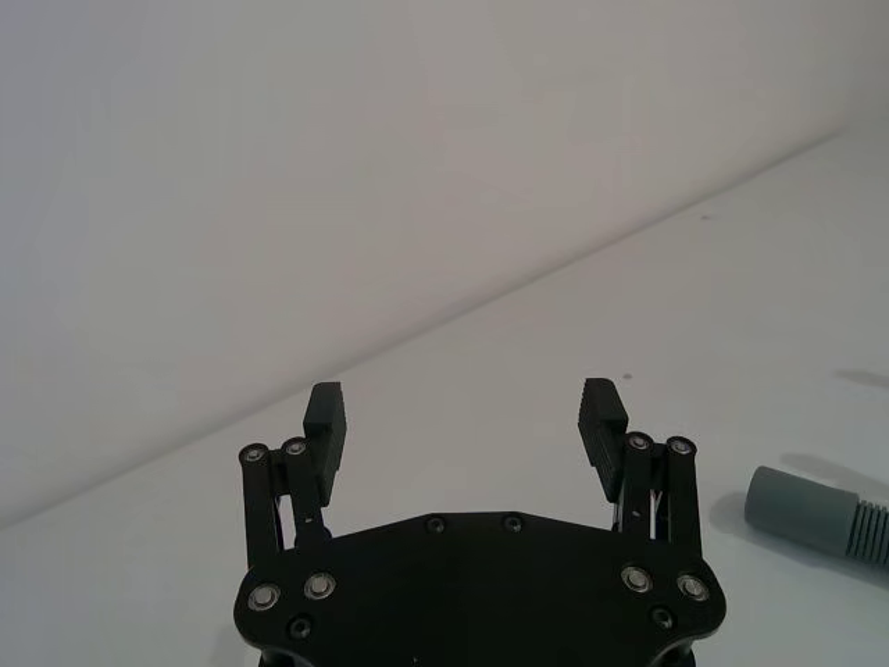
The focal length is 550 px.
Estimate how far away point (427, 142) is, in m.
0.395
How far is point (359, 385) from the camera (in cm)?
39.8
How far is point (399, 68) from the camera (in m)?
0.362
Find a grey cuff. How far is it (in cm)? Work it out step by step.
Location: (813, 510)
Edges: (791, 540), (809, 481)
Apparent span = √((809 - 791)² + (540 - 481)²) = 62 px
Physical span ≈ 2.5 cm
Distance = focal length · physical span / apparent span = 550 · 2.5 / 62 = 22.2 cm
